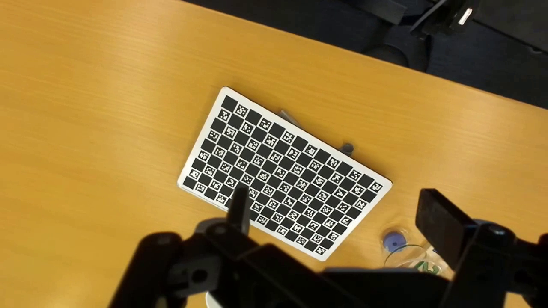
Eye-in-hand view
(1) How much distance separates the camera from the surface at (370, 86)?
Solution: 0.456 m.
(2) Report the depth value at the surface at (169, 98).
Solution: 0.489 m.
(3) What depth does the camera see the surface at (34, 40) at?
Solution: 0.472 m.
